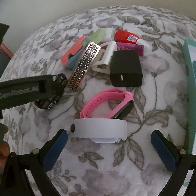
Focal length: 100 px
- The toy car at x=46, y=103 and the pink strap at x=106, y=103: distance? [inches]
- 3.9 inches
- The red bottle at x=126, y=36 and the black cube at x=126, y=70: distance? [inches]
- 3.7 inches
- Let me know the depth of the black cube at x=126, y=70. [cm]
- 12.2 centimetres
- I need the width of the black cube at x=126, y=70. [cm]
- 4.0 centimetres
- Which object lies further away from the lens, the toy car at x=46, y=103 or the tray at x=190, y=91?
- the toy car
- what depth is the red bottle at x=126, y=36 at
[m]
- 0.163 metres
